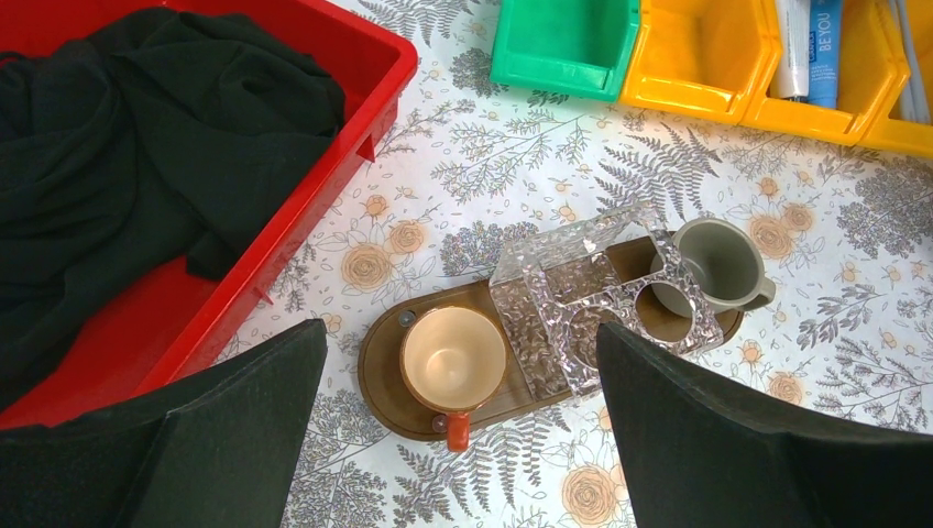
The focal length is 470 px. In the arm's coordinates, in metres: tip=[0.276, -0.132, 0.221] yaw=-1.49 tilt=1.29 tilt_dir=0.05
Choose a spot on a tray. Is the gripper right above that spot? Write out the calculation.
Tray: pixel (403, 415)
Where the gripper would land: (440, 395)
Gap right in the image ≈ -0.022 m
Gap up in the image ≈ -0.004 m
Image right, in the arm's axes = (cos(yaw), sin(yaw)) = (cos(-1.49), sin(-1.49)) = (0.081, -0.997)
Image up, in the arm's axes = (-sin(yaw), cos(yaw)) = (0.997, 0.081)
Move = gap right · image right + gap up · image up = -0.022 · (0.081, -0.997) + (-0.004) · (0.997, 0.081) = (-0.006, 0.022) m
Goal = tip + move = (0.276, -0.132) + (-0.006, 0.022) = (0.270, -0.110) m
Distance to move = √((-0.006)² + 0.022²) = 0.023 m
Lined up (within 0.02 m)? 0.023 ≥ 0.02, so no
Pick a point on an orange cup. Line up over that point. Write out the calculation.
Orange cup: pixel (454, 354)
Where the gripper would land: (440, 395)
Gap right in the image ≈ 0.008 m
Gap up in the image ≈ 0.024 m
Image right, in the arm's axes = (cos(yaw), sin(yaw)) = (cos(-1.49), sin(-1.49)) = (0.081, -0.997)
Image up, in the arm's axes = (-sin(yaw), cos(yaw)) = (0.997, 0.081)
Move = gap right · image right + gap up · image up = 0.008 · (0.081, -0.997) + 0.024 · (0.997, 0.081) = (0.025, -0.006) m
Goal = tip + move = (0.276, -0.132) + (0.025, -0.006) = (0.301, -0.138) m
Distance to move = √(0.025² + (-0.006)²) = 0.026 m
Lined up before moving (within 0.02 m)? 0.026 ≥ 0.02, so no
